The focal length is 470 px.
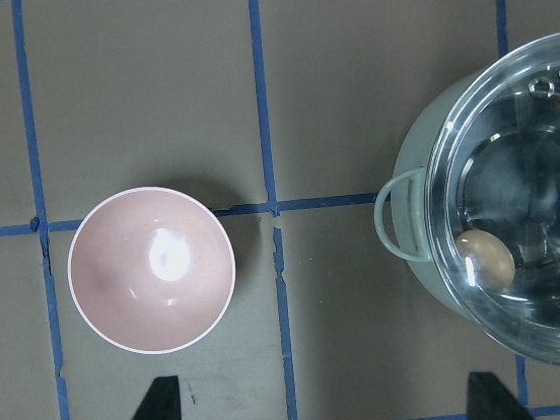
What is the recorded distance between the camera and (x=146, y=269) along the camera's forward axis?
475mm

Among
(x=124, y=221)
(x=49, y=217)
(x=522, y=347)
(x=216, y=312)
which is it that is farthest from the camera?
(x=49, y=217)

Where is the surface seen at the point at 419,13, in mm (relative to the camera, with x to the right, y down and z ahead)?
(138, -195, 468)

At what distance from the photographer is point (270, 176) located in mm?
478

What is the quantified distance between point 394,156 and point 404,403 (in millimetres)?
253

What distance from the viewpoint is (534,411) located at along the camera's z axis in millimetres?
478

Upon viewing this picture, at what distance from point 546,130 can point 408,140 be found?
0.123 m

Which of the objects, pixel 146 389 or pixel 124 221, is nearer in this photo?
pixel 124 221

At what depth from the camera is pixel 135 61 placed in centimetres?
47.7

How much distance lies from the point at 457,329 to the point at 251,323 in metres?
0.211

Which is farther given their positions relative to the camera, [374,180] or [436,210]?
[374,180]

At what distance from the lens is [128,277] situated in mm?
471

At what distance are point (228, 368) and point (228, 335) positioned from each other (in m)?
0.035

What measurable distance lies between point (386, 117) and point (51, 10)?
35.3cm

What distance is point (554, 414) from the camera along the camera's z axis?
47.7cm

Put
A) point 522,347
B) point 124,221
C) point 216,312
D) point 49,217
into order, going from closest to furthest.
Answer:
1. point 522,347
2. point 216,312
3. point 124,221
4. point 49,217

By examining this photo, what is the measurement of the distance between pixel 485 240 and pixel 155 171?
0.319m

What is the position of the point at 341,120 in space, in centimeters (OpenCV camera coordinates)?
(6.2, -9.0, 47.4)

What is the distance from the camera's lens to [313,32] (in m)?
0.472

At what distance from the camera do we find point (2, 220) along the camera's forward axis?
48.7 cm

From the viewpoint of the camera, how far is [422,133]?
40.2cm

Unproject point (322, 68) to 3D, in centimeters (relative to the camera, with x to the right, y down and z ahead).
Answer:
(4.2, -14.2, 47.3)

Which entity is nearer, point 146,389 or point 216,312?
point 216,312
